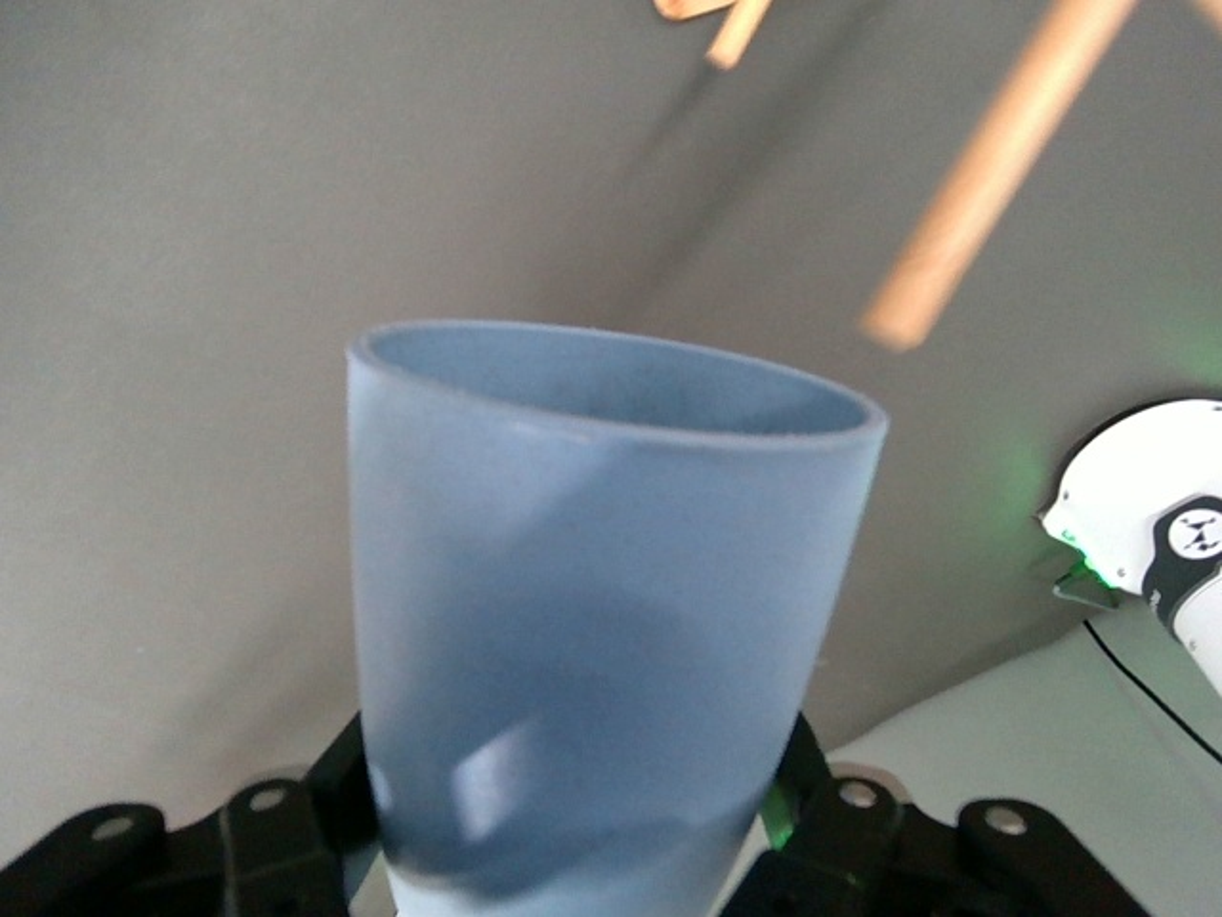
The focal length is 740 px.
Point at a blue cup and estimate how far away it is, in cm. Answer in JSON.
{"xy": [604, 524], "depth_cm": 8.2}
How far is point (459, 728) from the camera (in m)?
0.098
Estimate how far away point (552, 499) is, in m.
0.082
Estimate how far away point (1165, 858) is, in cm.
63.5
